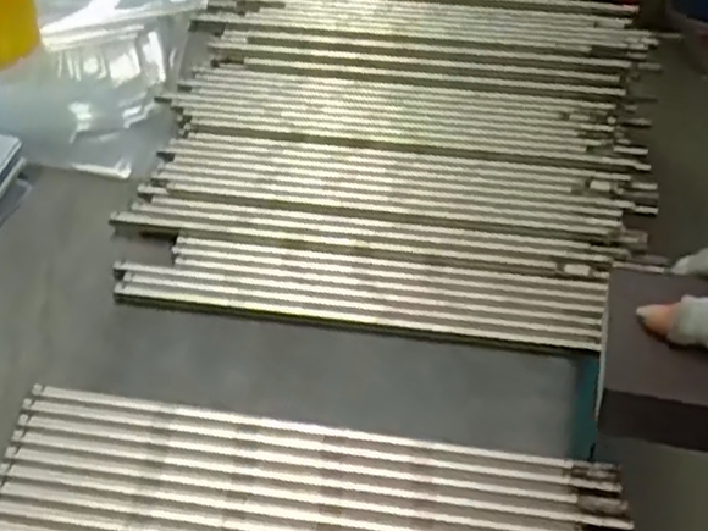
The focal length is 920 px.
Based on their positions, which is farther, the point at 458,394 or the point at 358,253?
the point at 358,253

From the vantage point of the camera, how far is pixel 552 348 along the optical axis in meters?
0.42

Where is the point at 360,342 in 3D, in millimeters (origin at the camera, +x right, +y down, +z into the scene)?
(3, 35, 417)

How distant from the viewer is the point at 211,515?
0.34 m

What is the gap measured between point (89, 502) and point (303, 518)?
81mm

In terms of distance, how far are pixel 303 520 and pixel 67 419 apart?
108 millimetres

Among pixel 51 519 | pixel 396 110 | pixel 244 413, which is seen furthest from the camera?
pixel 396 110

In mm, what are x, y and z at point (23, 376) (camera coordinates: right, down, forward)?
(-143, 48, 392)

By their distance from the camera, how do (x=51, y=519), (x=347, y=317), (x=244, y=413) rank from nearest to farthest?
(x=51, y=519), (x=244, y=413), (x=347, y=317)

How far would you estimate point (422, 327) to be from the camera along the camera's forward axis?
0.42 meters

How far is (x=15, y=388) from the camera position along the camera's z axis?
1.268 feet

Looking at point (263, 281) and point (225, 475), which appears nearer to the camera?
point (225, 475)

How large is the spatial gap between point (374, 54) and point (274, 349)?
218 millimetres

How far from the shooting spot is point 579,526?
345 millimetres

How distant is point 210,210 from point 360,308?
0.10 meters

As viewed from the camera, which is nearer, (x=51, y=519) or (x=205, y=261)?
(x=51, y=519)

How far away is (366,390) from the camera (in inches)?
15.45

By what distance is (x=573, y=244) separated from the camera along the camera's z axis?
17.90 inches

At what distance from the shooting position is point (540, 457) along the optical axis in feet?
1.20

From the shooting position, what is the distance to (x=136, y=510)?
0.34 m

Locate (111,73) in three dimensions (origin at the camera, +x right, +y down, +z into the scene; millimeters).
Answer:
(-159, -125, 587)

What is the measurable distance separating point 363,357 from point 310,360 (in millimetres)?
23

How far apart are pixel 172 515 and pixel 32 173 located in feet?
0.80
